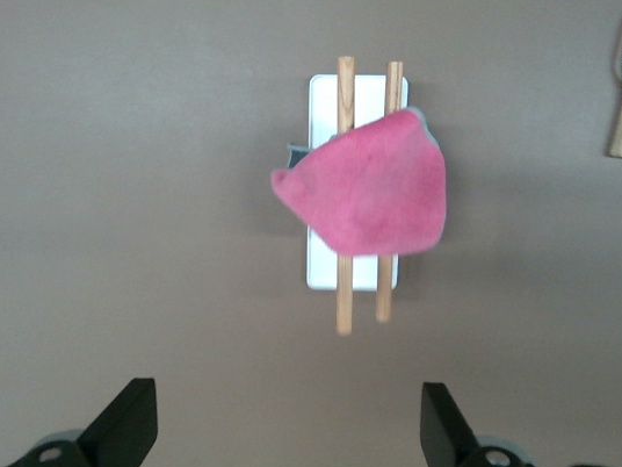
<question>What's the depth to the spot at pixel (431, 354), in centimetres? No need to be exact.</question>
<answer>55 centimetres</answer>
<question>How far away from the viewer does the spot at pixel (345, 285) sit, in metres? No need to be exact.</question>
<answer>0.41 metres</answer>
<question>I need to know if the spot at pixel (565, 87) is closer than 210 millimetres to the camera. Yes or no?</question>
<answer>no</answer>
